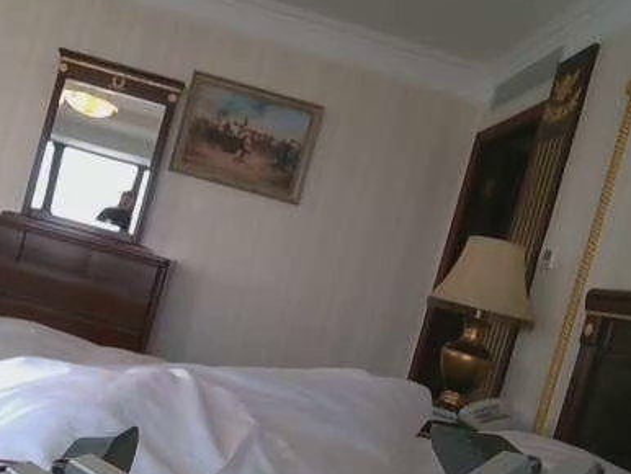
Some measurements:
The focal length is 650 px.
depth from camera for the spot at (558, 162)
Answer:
280.1 cm
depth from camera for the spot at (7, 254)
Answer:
305.1 cm
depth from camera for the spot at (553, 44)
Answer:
323.6 cm
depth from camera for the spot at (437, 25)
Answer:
353.1 cm
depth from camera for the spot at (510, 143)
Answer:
349.0 cm
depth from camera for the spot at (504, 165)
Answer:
355.8 cm
